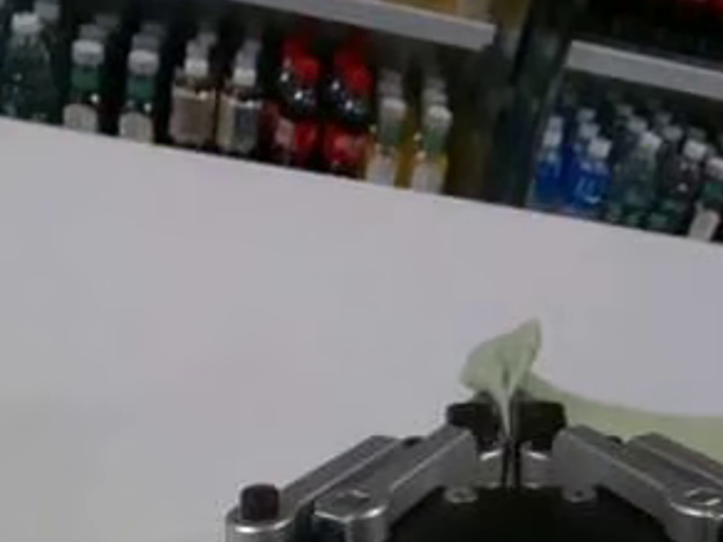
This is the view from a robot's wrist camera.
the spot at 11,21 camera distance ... 1145 mm.
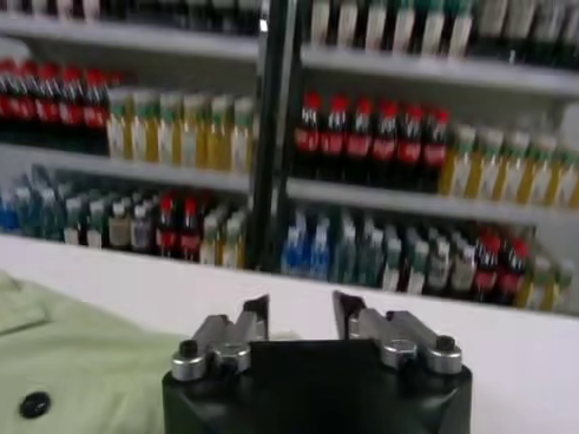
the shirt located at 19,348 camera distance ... 238 mm.
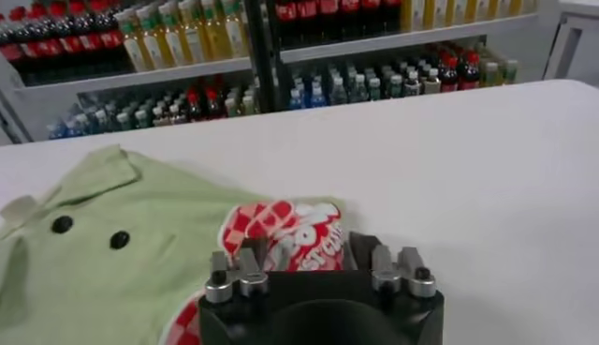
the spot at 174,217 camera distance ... 267 mm.
